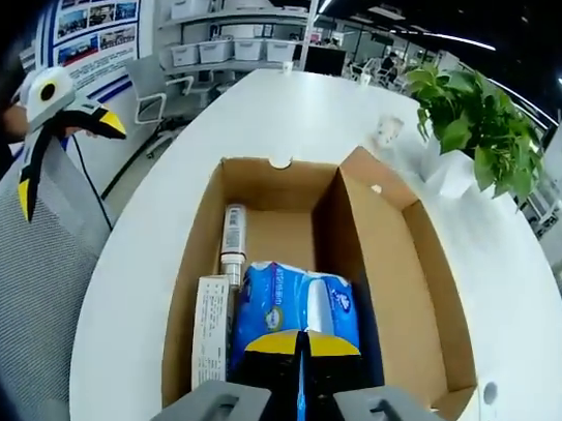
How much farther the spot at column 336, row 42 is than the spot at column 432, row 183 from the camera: 428 centimetres.
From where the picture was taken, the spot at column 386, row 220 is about 26 centimetres away.
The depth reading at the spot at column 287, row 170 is 28 centimetres.
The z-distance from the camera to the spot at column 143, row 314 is 20 centimetres.
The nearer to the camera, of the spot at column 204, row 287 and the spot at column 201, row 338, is the spot at column 201, row 338.
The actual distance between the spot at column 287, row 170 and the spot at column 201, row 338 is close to 21 centimetres.
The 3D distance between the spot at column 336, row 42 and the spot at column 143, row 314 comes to 685 centimetres.
